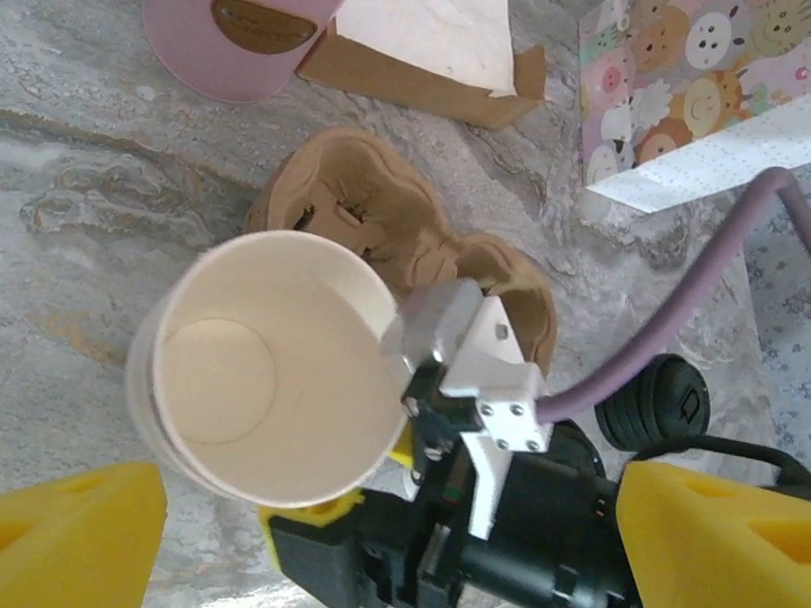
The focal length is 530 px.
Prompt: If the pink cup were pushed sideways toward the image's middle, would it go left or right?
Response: Right

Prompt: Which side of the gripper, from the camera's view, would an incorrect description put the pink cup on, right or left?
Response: Right

